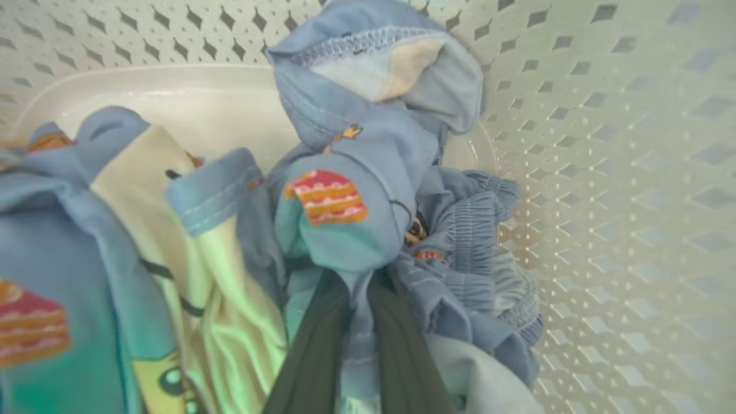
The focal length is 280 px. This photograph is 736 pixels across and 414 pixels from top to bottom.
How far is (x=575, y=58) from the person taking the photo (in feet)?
0.283

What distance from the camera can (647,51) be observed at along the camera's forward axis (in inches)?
2.82

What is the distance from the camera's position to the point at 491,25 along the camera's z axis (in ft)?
0.307

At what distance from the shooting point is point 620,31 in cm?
7.4

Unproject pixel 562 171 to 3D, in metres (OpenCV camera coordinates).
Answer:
(0.077, -0.013, 0.111)

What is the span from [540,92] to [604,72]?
22 millimetres

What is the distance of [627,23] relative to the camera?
0.071 meters

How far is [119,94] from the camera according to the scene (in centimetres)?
12.3

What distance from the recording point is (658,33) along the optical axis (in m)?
0.067

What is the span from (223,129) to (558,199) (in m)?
0.154

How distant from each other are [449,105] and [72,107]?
16.5cm

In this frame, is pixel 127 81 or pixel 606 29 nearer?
pixel 606 29

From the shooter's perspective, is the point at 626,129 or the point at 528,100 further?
the point at 528,100

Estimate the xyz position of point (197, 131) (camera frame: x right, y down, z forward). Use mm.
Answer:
(-81, -34, 133)

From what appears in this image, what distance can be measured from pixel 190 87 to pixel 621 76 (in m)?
0.163

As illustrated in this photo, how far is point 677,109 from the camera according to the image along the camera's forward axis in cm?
7.2

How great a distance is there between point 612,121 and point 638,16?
31 mm

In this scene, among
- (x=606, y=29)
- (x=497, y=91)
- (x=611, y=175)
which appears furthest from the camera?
(x=497, y=91)

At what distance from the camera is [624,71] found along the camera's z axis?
0.078 metres

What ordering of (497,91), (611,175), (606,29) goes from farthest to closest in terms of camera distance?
1. (497,91)
2. (611,175)
3. (606,29)

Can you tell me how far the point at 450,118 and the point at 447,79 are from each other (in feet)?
0.060

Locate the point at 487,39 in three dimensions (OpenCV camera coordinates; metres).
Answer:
(0.043, -0.058, 0.100)

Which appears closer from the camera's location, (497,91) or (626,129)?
(626,129)
